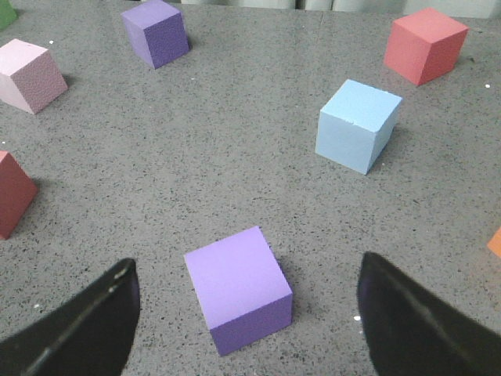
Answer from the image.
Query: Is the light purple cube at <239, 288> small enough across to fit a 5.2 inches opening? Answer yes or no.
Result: yes
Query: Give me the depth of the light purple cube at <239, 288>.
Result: approx. 267 millimetres
